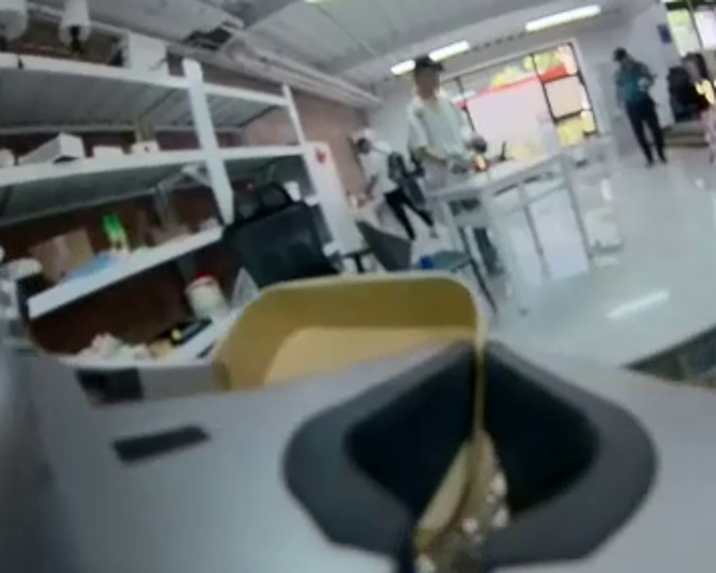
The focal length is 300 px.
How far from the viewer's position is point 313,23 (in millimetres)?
2675

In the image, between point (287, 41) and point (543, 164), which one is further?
point (287, 41)

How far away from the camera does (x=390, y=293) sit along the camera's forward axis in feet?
0.539

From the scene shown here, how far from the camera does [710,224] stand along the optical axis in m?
1.067

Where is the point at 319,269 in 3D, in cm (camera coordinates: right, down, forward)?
(-21.9, -9.4, 183.9)

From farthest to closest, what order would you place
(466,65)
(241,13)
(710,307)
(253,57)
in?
(466,65) → (253,57) → (241,13) → (710,307)

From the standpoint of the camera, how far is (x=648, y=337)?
915 millimetres

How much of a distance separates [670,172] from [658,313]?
2.658 m

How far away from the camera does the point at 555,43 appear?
292.3 cm

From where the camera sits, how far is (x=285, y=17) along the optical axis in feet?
8.052

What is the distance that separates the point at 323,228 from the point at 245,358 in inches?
99.28

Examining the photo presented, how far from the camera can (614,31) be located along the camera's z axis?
2396 mm

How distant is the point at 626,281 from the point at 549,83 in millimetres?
3904

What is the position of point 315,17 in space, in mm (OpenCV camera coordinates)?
(-708, -2739, 2563)

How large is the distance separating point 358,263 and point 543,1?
13.617 ft

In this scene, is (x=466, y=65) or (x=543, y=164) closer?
(x=543, y=164)

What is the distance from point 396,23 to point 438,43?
2.900ft

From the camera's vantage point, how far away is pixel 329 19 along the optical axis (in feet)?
8.627

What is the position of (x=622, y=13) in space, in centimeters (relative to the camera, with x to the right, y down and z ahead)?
(385.1, -419.7, 216.2)

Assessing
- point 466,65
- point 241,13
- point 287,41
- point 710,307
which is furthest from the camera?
point 466,65

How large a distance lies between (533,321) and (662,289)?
0.716 m

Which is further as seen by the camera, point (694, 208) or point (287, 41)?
point (287, 41)

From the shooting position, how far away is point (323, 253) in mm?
1857
